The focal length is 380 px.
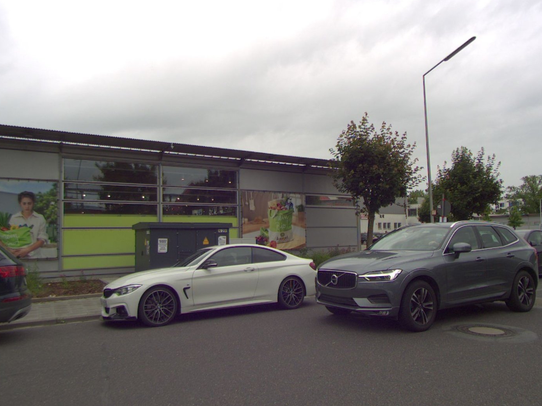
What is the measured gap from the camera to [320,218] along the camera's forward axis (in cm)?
2060

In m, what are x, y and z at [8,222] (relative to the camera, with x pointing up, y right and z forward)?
(-0.65, -9.15, 12.98)

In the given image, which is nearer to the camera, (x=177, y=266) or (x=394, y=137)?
(x=177, y=266)

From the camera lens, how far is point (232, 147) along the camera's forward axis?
1638 centimetres

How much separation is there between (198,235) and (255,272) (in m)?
5.72

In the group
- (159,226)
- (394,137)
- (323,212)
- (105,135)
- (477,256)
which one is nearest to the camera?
(477,256)

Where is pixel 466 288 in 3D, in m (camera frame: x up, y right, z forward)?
(-1.34, 3.15, 6.33)

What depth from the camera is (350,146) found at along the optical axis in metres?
17.1

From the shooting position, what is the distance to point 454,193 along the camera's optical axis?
23829 millimetres

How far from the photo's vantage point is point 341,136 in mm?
17293

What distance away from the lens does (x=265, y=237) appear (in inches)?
730

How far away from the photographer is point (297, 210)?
1970cm

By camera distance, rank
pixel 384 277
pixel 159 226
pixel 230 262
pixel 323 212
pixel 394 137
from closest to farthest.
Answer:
pixel 384 277
pixel 230 262
pixel 159 226
pixel 394 137
pixel 323 212

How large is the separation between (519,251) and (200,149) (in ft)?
40.9

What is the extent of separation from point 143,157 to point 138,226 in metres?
3.70

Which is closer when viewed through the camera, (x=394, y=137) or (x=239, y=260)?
(x=239, y=260)

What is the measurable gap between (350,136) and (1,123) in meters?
13.8

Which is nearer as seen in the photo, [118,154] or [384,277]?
[384,277]

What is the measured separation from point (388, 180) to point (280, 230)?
555 centimetres

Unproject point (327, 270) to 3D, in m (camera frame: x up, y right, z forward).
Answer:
(-1.09, 0.94, 6.49)

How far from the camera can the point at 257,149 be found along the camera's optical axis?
55.5 feet

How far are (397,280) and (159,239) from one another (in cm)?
856

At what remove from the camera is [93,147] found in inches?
579
